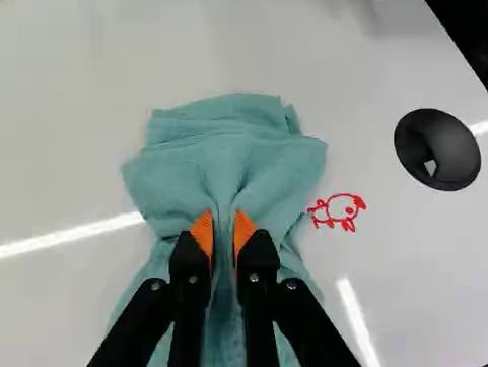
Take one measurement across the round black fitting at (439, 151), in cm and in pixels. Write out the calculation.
Real span ≈ 9.1 cm
Opposite edges: (403, 115), (471, 183)
Span in pixels = √((471 − 403)² + (183 − 115)²) = 96 px
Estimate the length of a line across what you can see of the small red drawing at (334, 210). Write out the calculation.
Real span ≈ 4.4 cm
Opposite edges: (310, 207), (357, 213)
Span in pixels = √((357 − 310)² + (213 − 207)²) = 47 px
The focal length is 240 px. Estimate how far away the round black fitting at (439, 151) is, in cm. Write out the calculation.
Distance = focal length × real span ÷ span in pixels = 240 × 9.1 ÷ 96 = 22.8 cm
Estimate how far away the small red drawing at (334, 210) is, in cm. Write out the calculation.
Distance = focal length × real span ÷ span in pixels = 240 × 4.4 ÷ 47 = 22.5 cm
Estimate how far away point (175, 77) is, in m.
0.26
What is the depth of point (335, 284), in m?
0.20
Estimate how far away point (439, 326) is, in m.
0.20
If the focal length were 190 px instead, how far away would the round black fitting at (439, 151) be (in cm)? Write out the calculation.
Distance = focal length × real span ÷ span in pixels = 190 × 9.1 ÷ 96 = 18.0 cm
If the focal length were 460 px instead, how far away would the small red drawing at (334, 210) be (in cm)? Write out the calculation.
Distance = focal length × real span ÷ span in pixels = 460 × 4.4 ÷ 47 = 43.1 cm
